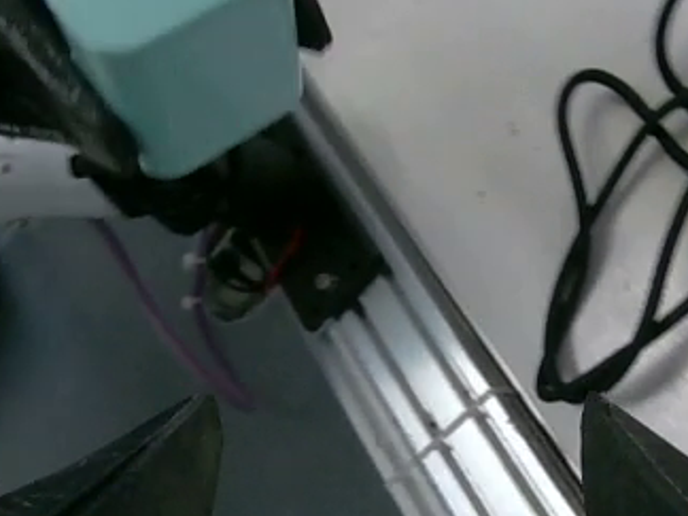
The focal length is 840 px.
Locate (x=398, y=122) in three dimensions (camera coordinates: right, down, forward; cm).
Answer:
(3.4, -8.3, 52.2)

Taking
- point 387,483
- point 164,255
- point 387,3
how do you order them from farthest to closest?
point 164,255 > point 387,3 > point 387,483

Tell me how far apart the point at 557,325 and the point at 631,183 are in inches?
3.14

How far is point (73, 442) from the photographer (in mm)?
705

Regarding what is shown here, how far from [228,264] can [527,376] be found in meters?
0.238

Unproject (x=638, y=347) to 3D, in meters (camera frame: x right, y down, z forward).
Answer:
(0.130, 0.039, 0.357)

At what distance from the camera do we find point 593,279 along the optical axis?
0.410 meters

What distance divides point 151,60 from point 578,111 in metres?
0.325

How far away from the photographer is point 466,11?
0.499m

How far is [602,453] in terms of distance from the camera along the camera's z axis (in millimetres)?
123

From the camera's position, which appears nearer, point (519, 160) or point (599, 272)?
point (599, 272)

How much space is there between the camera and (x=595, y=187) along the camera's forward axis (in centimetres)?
41.8

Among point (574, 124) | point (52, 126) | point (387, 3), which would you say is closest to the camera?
point (52, 126)

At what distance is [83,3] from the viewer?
152 millimetres

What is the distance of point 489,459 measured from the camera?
0.434 meters

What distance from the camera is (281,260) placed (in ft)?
1.813

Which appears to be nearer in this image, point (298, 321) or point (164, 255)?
point (298, 321)

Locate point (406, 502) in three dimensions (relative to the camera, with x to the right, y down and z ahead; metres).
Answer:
(0.036, 0.139, 0.466)

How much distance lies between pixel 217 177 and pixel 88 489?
0.387 metres

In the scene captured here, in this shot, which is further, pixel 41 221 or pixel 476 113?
pixel 41 221

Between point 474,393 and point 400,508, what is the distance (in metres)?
0.082

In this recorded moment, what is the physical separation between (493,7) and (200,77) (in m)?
0.361

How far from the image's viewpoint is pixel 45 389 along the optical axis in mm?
747
